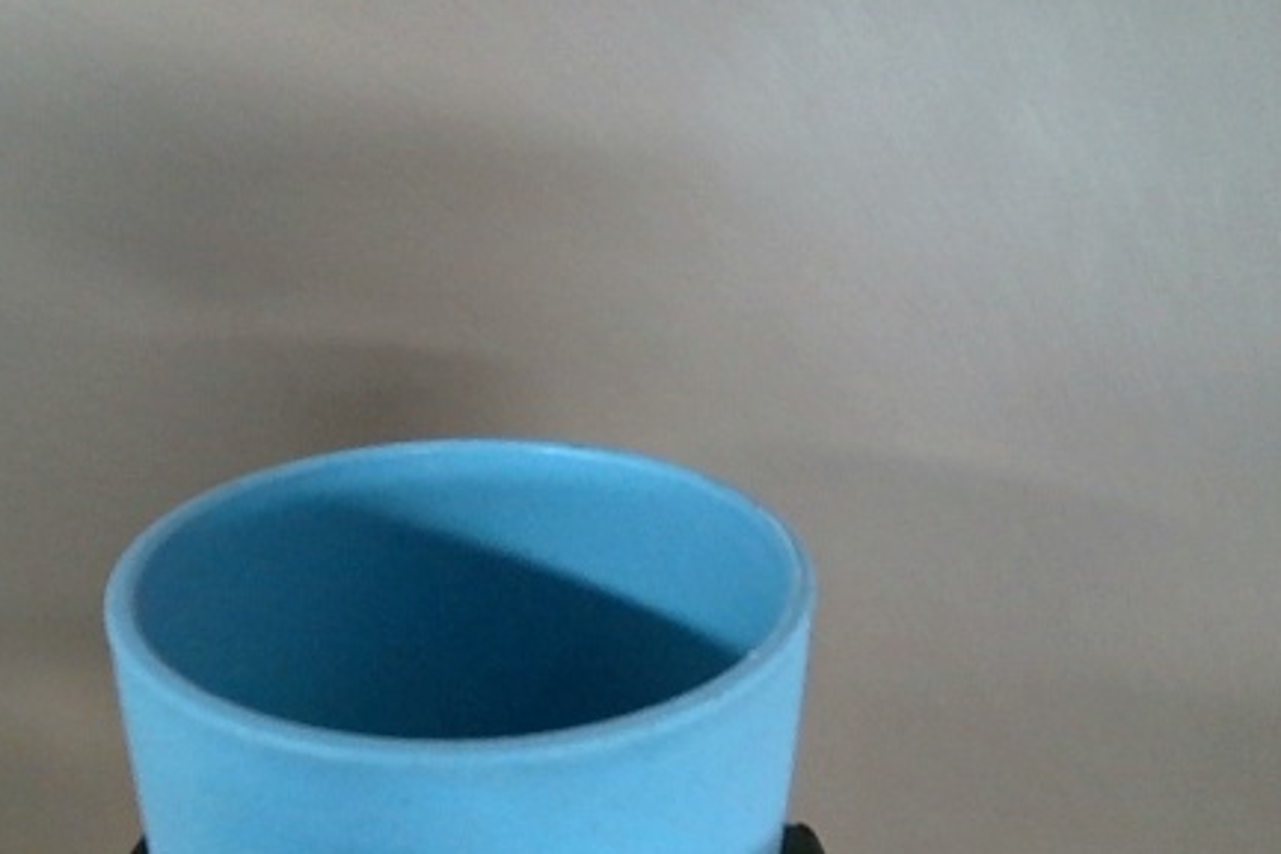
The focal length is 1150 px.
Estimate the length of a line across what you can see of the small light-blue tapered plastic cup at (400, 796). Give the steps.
Physical span ≈ 6.9 cm
Endpoints: (140, 796), (787, 796)
Span in pixels = 787 - 140 = 647 px
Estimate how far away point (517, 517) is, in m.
0.16
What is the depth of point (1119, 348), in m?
0.22
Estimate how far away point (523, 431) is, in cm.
23.5
